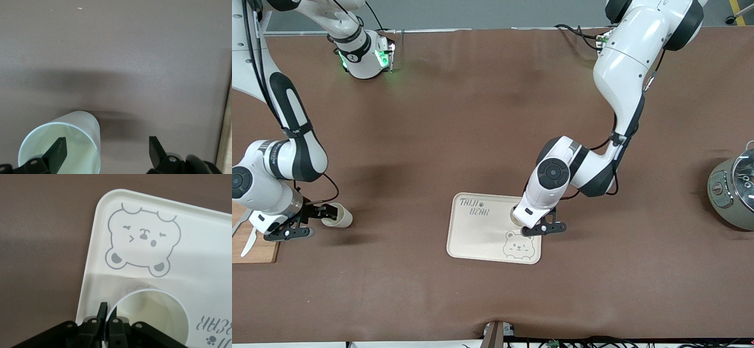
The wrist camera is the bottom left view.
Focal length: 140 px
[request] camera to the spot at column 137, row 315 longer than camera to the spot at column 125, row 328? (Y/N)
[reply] Y
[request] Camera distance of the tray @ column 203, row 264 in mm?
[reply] 204
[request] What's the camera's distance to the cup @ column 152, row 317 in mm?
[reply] 190
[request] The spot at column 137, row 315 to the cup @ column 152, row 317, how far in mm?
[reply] 23
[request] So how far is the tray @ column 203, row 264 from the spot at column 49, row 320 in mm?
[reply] 240
